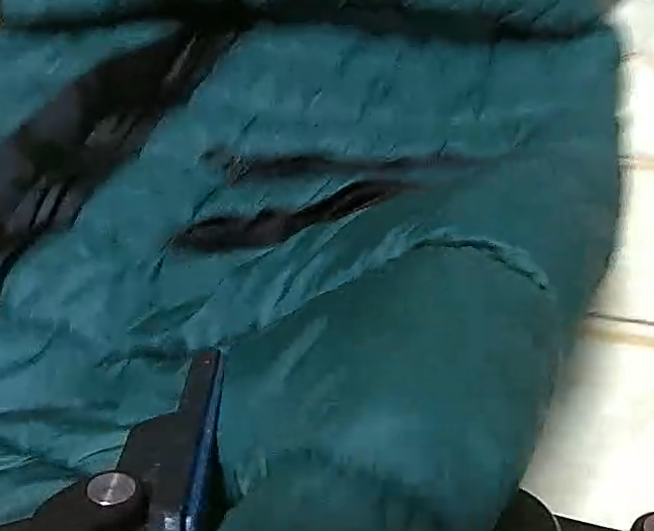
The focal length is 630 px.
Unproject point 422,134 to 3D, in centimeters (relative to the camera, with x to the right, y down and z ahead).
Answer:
(3.9, -5.2, 24.7)

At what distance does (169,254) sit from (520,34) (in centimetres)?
20.7

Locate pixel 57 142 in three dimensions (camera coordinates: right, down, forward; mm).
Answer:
(-125, -56, 268)

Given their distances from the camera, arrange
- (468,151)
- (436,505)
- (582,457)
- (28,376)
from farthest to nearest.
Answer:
(468,151)
(28,376)
(582,457)
(436,505)

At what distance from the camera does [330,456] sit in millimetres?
74

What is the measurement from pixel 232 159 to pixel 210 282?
0.065 meters

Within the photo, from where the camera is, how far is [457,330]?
0.095 metres

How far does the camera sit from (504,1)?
0.943ft

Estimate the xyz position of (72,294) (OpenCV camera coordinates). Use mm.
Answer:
(-94, 12, 219)

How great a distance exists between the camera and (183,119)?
0.277 meters

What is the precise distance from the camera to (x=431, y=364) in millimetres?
87

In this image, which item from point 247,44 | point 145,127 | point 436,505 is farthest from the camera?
point 247,44

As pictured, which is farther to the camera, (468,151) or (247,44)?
(247,44)

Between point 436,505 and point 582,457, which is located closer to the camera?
point 436,505

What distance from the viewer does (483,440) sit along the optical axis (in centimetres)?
7.8

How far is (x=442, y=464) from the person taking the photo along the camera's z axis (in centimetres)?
7.3

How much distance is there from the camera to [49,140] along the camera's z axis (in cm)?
26.7

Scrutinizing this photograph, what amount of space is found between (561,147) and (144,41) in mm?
240

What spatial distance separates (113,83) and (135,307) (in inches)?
5.59

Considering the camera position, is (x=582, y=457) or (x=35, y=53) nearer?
(x=582, y=457)

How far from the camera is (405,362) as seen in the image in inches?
3.42

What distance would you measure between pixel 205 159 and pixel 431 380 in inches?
7.63

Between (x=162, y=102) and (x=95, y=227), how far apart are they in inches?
3.28
